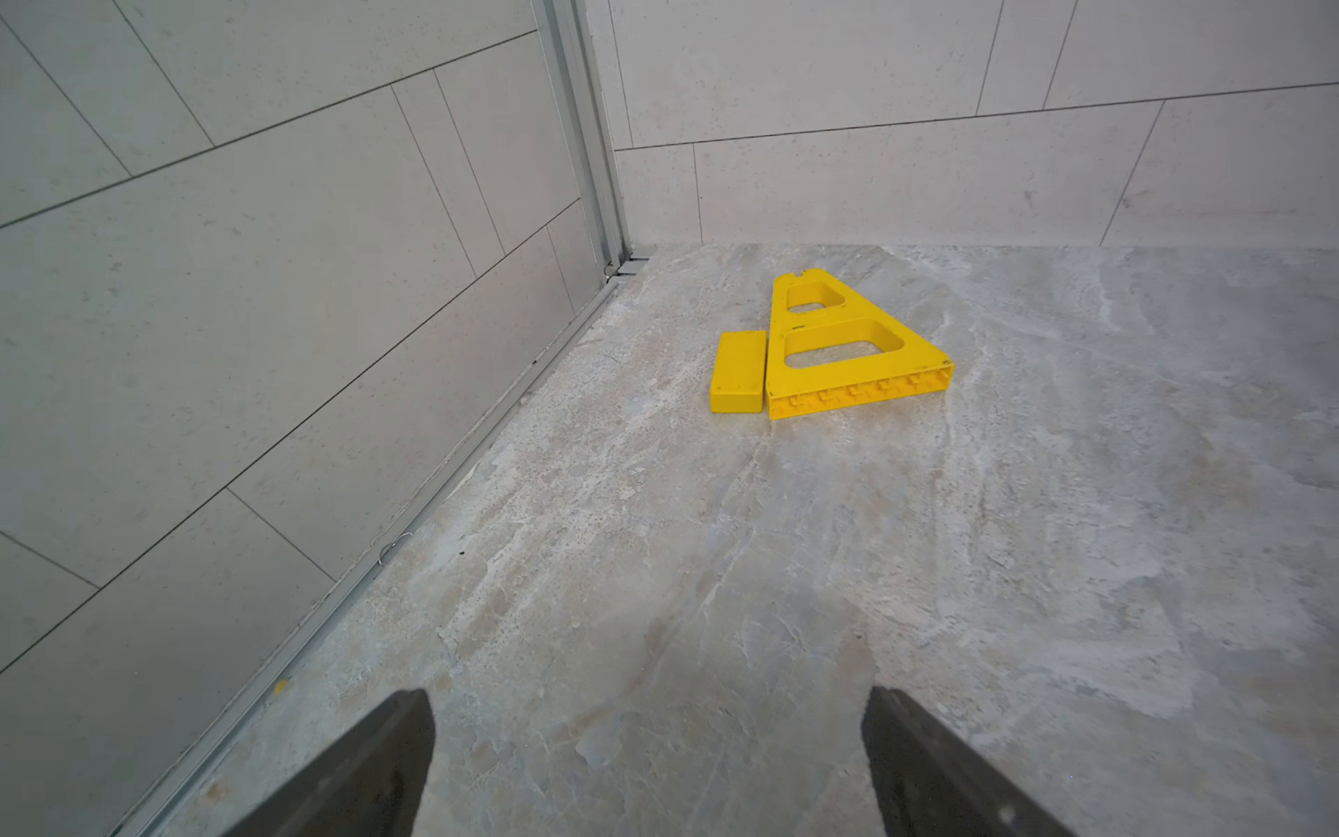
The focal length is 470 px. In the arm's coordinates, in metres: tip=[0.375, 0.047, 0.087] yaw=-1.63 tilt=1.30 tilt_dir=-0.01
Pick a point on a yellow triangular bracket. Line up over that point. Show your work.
Yellow triangular bracket: pixel (909, 367)
Going straight down, the gripper lands at: (694, 804)
Gap right in the image: about 0.127 m
Gap up in the image: about 0.167 m
Image right, in the arm's axes = (cos(yaw), sin(yaw)) = (cos(-1.63), sin(-1.63)) = (-0.059, -0.998)
Image up, in the arm's axes = (-sin(yaw), cos(yaw)) = (0.998, -0.059)
Move = gap right * image right + gap up * image up = 0.127 * (-0.059, -0.998) + 0.167 * (0.998, -0.059) = (0.159, -0.137) m
Goal = tip + move = (0.375, 0.047) + (0.159, -0.137) = (0.534, -0.090) m
Distance to move = sqrt(0.159^2 + (-0.137)^2) = 0.210 m
Lined up already (within 0.02 m)? 0.210 >= 0.02, so no
